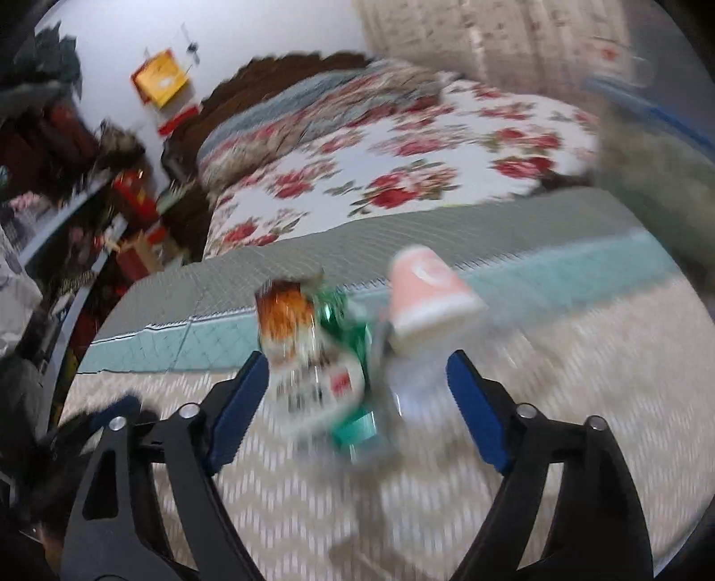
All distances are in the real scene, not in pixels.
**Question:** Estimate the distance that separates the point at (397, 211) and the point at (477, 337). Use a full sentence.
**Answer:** The point at (397, 211) and the point at (477, 337) are 36 centimeters apart.

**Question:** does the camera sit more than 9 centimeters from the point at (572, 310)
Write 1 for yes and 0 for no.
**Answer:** 1

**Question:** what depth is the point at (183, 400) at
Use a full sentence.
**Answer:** The camera's distance to the point at (183, 400) comes out to 25 centimeters.

